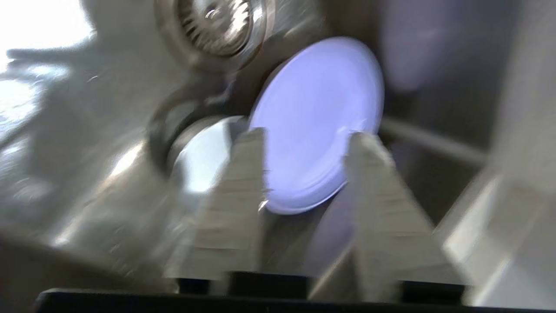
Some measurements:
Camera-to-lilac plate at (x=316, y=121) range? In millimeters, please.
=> Estimated at 353 mm.
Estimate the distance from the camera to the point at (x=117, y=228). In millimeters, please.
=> It's 281 mm away.
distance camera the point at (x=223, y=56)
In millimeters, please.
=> 301 mm.
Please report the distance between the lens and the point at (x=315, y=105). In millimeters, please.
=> The depth is 342 mm.
